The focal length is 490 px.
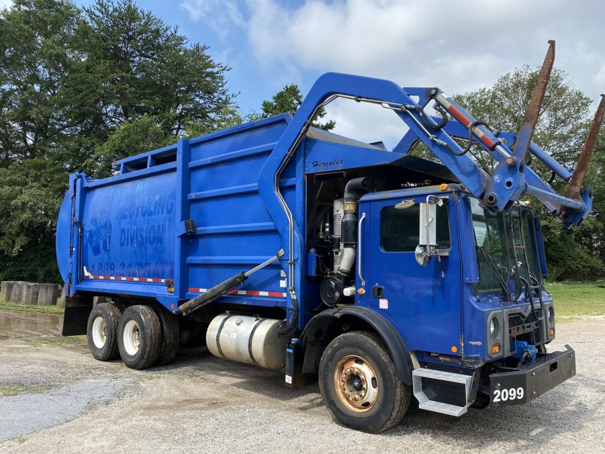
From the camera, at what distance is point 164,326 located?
25.6 feet

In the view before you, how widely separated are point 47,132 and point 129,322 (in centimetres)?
2347

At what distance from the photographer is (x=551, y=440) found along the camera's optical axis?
15.2ft

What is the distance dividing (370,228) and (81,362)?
603 cm

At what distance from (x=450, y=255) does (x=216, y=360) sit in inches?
211

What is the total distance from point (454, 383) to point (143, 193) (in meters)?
5.85

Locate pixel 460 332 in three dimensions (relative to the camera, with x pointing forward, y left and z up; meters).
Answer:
(4.34, -1.39, -0.93)

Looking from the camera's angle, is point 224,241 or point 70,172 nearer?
point 224,241

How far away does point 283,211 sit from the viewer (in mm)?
5841

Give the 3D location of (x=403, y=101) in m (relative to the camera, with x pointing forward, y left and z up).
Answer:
(5.02, -1.03, 1.28)

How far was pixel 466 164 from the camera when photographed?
456 centimetres

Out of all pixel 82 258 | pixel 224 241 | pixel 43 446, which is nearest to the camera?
pixel 43 446

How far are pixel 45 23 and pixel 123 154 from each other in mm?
14332

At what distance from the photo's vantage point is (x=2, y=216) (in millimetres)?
23836

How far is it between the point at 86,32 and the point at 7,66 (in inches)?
202

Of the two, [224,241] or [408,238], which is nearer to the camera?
[408,238]

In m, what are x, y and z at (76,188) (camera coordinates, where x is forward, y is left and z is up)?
(9.66, 4.49, 0.77)

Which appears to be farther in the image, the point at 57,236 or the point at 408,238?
the point at 57,236

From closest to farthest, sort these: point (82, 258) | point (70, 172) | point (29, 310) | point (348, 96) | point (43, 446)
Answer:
point (43, 446)
point (348, 96)
point (82, 258)
point (29, 310)
point (70, 172)

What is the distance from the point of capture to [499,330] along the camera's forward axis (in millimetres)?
4393

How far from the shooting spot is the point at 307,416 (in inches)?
213

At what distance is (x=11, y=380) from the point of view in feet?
22.5

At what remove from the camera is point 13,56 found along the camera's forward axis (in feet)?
89.6
